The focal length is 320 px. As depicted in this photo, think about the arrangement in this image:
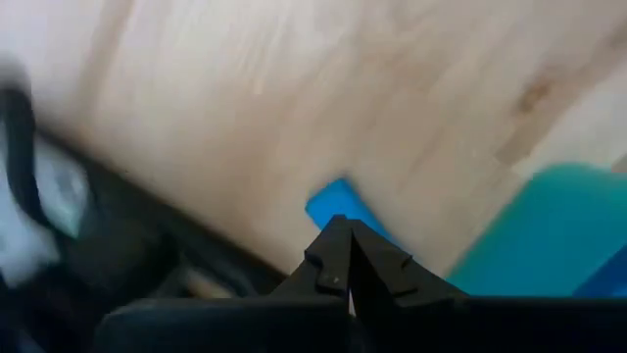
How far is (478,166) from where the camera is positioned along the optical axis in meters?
0.16

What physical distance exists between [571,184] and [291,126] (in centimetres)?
14.3

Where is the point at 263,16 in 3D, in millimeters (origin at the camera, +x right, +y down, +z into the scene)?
(-25, -77, 149)

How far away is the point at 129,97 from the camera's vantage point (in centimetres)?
17.5

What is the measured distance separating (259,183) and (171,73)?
7.4 cm

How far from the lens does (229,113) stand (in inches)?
6.67

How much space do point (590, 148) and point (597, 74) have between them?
0.112 ft

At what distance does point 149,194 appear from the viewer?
7.64 inches

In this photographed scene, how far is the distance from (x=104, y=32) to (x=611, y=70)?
0.793 ft

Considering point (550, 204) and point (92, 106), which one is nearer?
point (550, 204)

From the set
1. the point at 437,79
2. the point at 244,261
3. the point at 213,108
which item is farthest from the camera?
the point at 244,261

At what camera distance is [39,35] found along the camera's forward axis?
0.554 feet

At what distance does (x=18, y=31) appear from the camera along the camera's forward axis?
0.17 meters

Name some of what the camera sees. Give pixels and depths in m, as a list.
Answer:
- single blue block (333,200): 0.174 m

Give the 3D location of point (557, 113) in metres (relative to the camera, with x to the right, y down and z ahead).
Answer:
(0.112, -0.031, 0.146)

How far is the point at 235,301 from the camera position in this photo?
0.04 meters

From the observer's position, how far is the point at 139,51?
16.4 cm

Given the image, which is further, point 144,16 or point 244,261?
point 244,261
